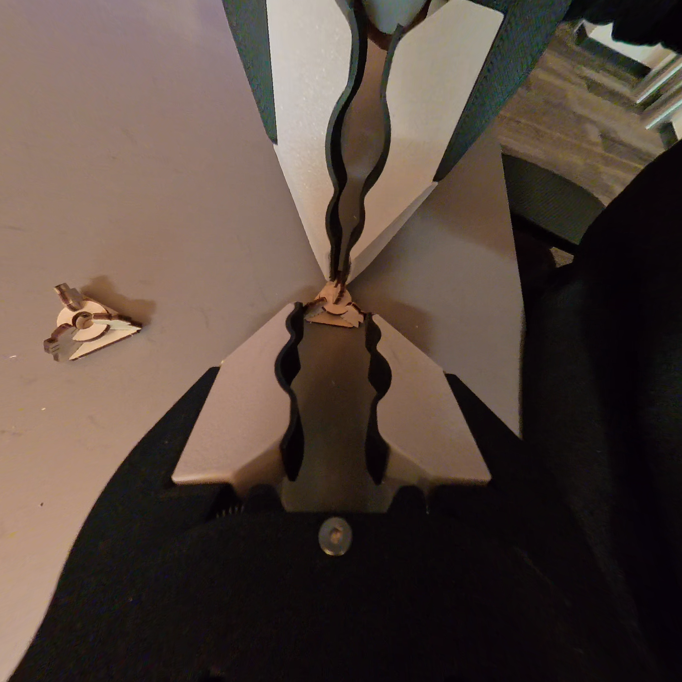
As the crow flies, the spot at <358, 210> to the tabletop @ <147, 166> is 5 inches.
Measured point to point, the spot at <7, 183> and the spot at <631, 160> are 109 inches apart.
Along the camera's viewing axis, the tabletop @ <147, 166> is 6 inches out.
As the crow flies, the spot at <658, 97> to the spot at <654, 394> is 130 inches.
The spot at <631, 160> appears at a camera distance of 70 inches.
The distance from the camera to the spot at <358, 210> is 7 inches.
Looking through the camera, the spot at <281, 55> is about 3 inches away.
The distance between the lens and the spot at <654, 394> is 5 inches.
